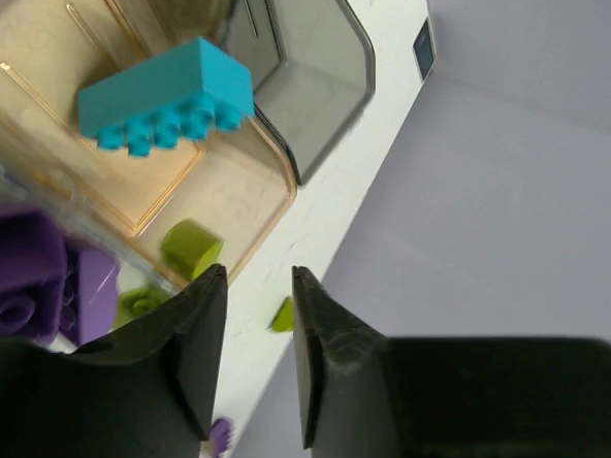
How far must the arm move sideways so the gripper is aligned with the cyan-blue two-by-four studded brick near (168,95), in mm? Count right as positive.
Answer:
-31
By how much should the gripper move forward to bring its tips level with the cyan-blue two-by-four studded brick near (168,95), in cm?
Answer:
4.3
